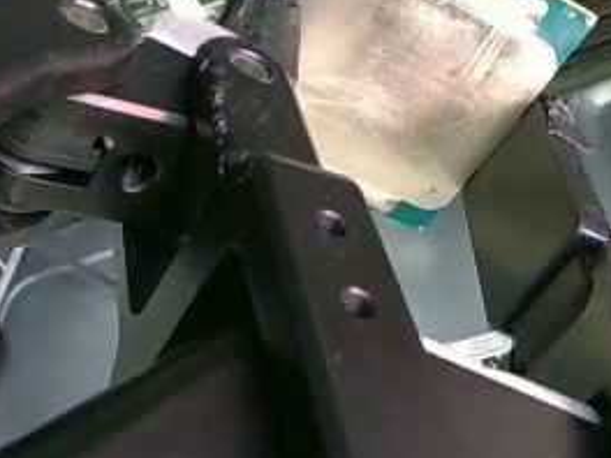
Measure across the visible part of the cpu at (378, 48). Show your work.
True span ≈ 4.0 cm
Edge pixels: (299, 3), (510, 124)
Apparent span = √((510 − 299)² + (124 − 3)²) = 243 px
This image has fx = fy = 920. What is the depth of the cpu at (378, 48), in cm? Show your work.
Depth = focal length × true span ÷ apparent span = 920 × 4.0 ÷ 243 = 15.1 cm
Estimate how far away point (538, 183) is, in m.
0.140
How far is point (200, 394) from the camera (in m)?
0.071
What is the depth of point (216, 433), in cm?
6.8
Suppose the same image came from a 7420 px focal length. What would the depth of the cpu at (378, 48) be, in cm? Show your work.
Depth = focal length × true span ÷ apparent span = 7420 × 4.0 ÷ 243 = 122.1 cm
